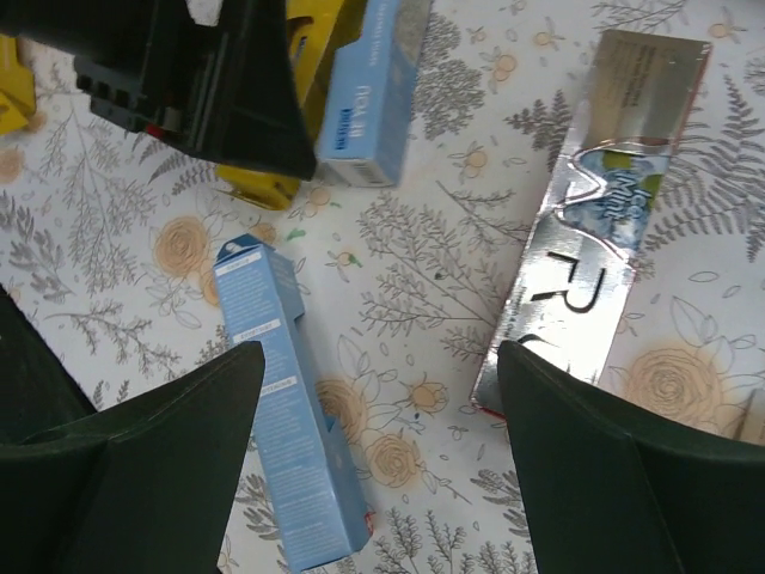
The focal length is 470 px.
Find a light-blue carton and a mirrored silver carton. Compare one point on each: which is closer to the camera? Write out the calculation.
Light-blue carton: pixel (367, 113), depth ≈ 24.2 cm
Mirrored silver carton: pixel (564, 307), depth ≈ 20.0 cm
Depths: 20.0 < 24.2
Closer to the camera: mirrored silver carton
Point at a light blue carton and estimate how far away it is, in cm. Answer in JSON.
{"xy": [319, 507], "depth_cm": 21.6}
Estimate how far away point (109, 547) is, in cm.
6.9
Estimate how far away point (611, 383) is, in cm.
22.8
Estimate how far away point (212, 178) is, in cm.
30.5
